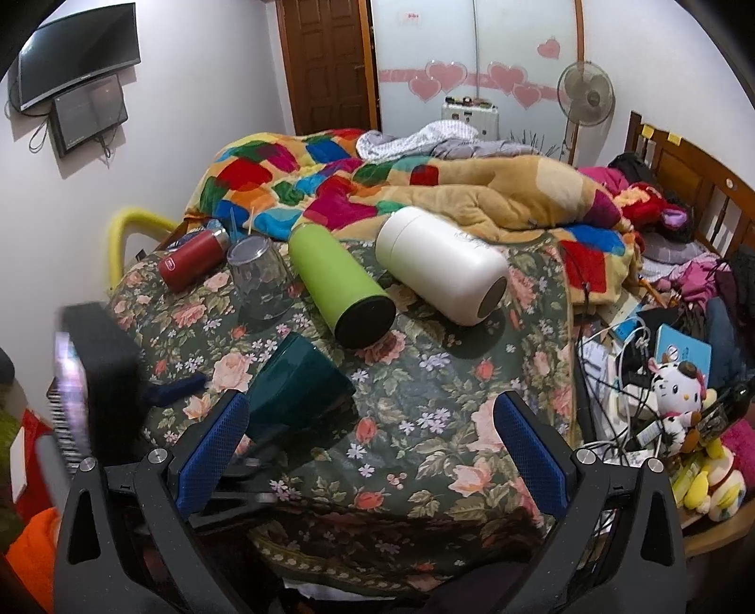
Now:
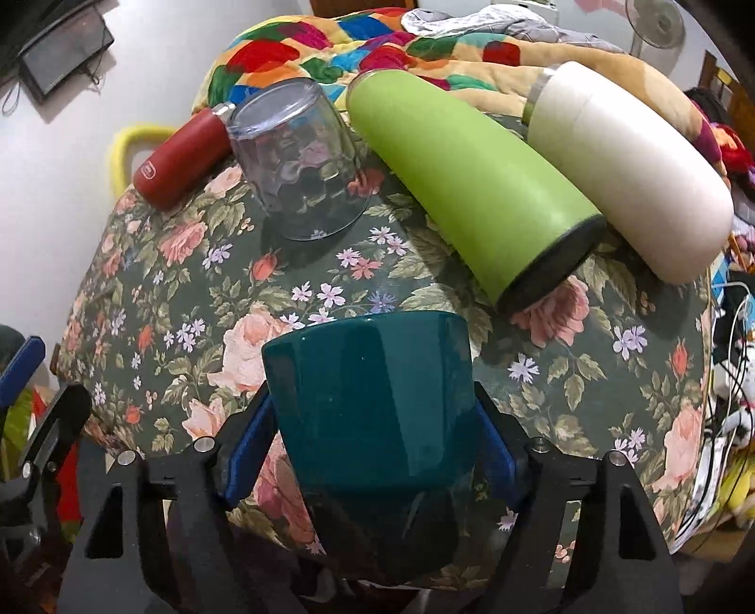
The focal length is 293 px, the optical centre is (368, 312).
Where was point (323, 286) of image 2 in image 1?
[268, 341]
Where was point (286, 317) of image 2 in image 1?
[248, 354]
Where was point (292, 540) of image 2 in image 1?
hidden
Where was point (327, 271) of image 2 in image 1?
[270, 334]
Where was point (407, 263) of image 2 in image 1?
[308, 330]
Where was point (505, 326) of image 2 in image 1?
[351, 356]
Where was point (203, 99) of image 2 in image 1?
[195, 203]
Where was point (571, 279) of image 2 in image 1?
[394, 333]
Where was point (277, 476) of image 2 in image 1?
hidden
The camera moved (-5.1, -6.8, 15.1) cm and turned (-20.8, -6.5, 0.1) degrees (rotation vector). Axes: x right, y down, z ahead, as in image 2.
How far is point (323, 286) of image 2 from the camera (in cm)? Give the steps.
In image 1: (268, 341)
Lens distortion: small
With the camera's turn undone = (268, 341) rotated by (20.8, 6.5, -0.1) degrees = (302, 234)
Parallax in y = 234 − 286 = -52 px
Pixels from centre = 234 − 312 = -78 px
Depth = (focal length × move down − pixels from centre × move ahead) ÷ parallax = (293 × (-6.8) − (-78) × 15.1) ÷ (-52) = (-1992.4 − (-1177.8)) ÷ (-52) = -814.6 ÷ (-52) = 15.7 cm
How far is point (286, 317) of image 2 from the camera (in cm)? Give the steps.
In image 1: (248, 354)
Lens distortion: too large to triangulate
Depth ≈ 15.9 cm
